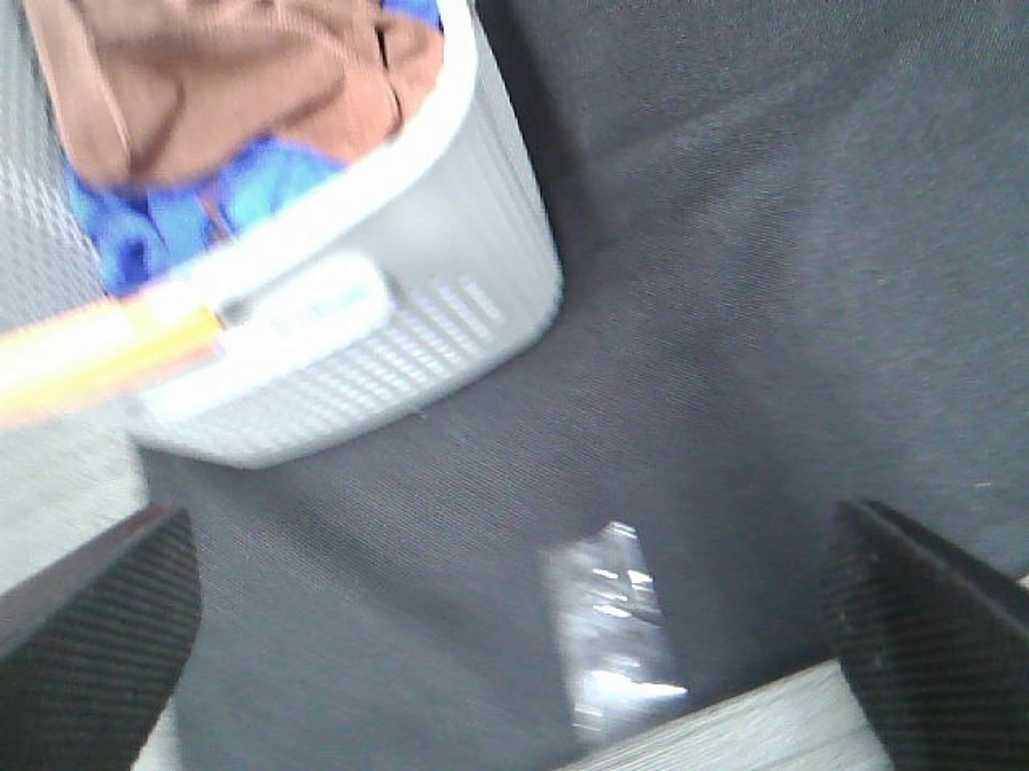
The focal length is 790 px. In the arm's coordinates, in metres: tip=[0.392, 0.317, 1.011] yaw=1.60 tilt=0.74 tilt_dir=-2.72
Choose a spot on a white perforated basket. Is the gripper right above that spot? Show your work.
White perforated basket: pixel (468, 304)
Where the gripper would land: (694, 594)
Error right in the picture ~ -0.083 m
Error up in the picture ~ 0.122 m
Picture right, in the arm's axes = (cos(yaw), sin(yaw)) = (cos(1.60), sin(1.60)) = (-0.029, 1.000)
Picture up, in the arm's axes = (-sin(yaw), cos(yaw)) = (-1.000, -0.029)
Move = error right * picture right + error up * picture up = -0.083 * (-0.029, 1.000) + 0.122 * (-1.000, -0.029) = (-0.120, -0.087) m
Goal = tip + move = (0.392, 0.317) + (-0.120, -0.087) = (0.272, 0.230) m
Distance to move = sqrt((-0.120)**2 + (-0.087)**2) = 0.148 m
Lined up (within 0.02 m)? 0.148 >= 0.02, so no
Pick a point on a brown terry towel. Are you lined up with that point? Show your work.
Brown terry towel: pixel (240, 81)
Where the gripper would land: (694, 594)
Error right in the picture ~ -0.220 m
Error up in the picture ~ 0.267 m
Picture right, in the arm's axes = (cos(yaw), sin(yaw)) = (cos(1.60), sin(1.60)) = (-0.029, 1.000)
Picture up, in the arm's axes = (-sin(yaw), cos(yaw)) = (-1.000, -0.029)
Move = error right * picture right + error up * picture up = -0.220 * (-0.029, 1.000) + 0.267 * (-1.000, -0.029) = (-0.261, -0.228) m
Goal = tip + move = (0.392, 0.317) + (-0.261, -0.228) = (0.131, 0.089) m
Distance to move = sqrt((-0.261)**2 + (-0.228)**2) = 0.347 m
Lined up (within 0.02 m)? 0.347 >= 0.02, so no
